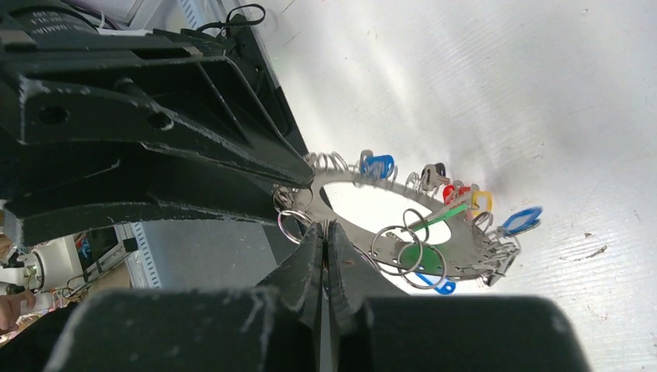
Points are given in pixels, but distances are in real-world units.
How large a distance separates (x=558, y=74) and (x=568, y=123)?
4.3 centimetres

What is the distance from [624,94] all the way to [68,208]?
0.380 m

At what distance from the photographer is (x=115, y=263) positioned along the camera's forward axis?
76.4 centimetres

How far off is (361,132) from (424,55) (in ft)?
0.352

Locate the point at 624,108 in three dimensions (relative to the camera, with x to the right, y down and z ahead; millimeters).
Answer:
(237, -65, 266)

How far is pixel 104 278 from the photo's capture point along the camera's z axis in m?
0.854

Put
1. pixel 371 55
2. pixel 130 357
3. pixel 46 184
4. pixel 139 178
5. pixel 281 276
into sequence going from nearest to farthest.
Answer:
pixel 130 357 < pixel 281 276 < pixel 46 184 < pixel 139 178 < pixel 371 55

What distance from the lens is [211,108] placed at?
16.2 cm

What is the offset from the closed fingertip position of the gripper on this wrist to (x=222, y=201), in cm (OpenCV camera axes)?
(-5.6, -1.1, 3.0)

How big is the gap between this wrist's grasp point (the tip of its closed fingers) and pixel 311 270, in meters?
0.060

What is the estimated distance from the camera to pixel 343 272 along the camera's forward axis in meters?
0.089

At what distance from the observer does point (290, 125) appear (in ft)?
1.500

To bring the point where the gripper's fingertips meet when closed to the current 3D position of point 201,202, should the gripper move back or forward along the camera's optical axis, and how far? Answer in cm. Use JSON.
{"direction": "forward", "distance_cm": 2.7}

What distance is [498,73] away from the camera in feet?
1.025

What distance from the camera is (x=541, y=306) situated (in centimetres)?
3.2

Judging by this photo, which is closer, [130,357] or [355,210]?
[130,357]

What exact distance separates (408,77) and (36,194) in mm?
328

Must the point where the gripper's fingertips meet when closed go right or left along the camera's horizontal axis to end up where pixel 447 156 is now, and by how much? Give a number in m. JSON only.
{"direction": "right", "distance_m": 0.124}

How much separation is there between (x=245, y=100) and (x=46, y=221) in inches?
4.10

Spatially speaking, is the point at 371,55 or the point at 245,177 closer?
the point at 245,177

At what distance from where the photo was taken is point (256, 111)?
7.05 inches

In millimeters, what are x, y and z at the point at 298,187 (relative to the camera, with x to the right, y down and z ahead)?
(-17, -1, 187)

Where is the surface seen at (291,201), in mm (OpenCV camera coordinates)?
(-21, 7, 186)

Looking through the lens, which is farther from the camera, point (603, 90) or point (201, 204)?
point (603, 90)

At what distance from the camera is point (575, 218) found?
0.292 meters

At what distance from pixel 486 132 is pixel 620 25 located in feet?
0.405

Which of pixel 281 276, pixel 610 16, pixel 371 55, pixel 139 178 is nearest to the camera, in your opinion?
pixel 281 276
